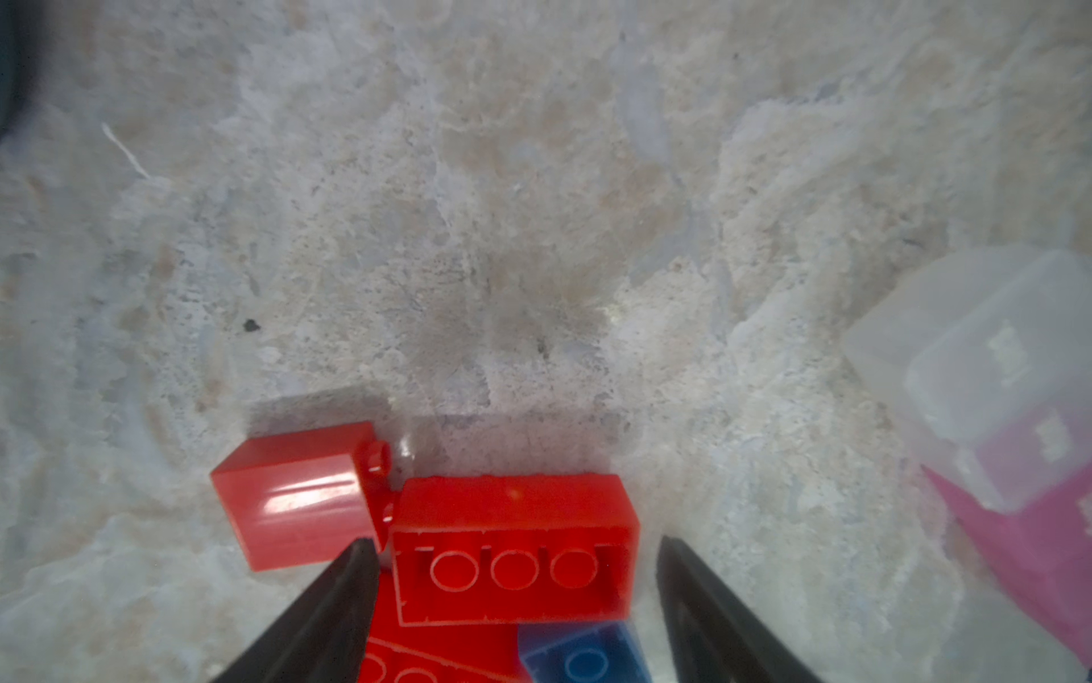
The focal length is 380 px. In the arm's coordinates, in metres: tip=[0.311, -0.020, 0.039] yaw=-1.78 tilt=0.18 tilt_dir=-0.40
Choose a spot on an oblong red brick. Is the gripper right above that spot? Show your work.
Oblong red brick: at (513, 550)
Where the gripper would land: (512, 547)
Offset right in the image ≈ 0.000 m
Offset up in the image ≈ 0.000 m
Image right, in the arm's axes = (cos(yaw), sin(yaw)) = (cos(-1.78), sin(-1.78)) = (-0.208, -0.978)
Image up, in the arm's axes = (-sin(yaw), cos(yaw)) = (0.978, -0.208)
Move = offset right × image right + offset up × image up = 0.000 × (-0.208, -0.978) + 0.000 × (0.978, -0.208) = (0.000, 0.000) m
Target = tip + move = (0.311, -0.020) + (0.000, 0.000) = (0.311, -0.020) m
Length of the move = √(0.000² + 0.000²) = 0.000 m
Lined up (within 0.02 m)? 0.000 < 0.02, so yes
